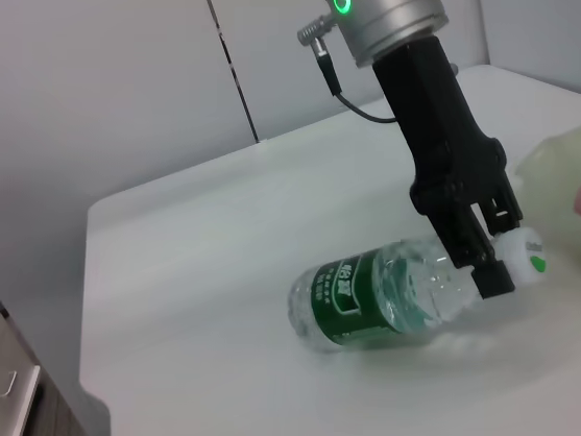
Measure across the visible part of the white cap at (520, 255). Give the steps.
Actual span: about 3.2 cm
Edge pixels: (512, 229), (530, 283)
Span in the image = sqrt((530 - 512)^2 + (283 - 229)^2) = 57 px
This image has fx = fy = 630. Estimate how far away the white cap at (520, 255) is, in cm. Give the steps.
Distance = focal length * actual span / span in the image = 630 * 3.2 / 57 = 35.4 cm
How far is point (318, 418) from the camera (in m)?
0.407
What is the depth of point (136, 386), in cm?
48.1
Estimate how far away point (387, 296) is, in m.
0.396
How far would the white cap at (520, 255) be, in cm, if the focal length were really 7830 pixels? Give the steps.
Distance = focal length * actual span / span in the image = 7830 * 3.2 / 57 = 439.6 cm
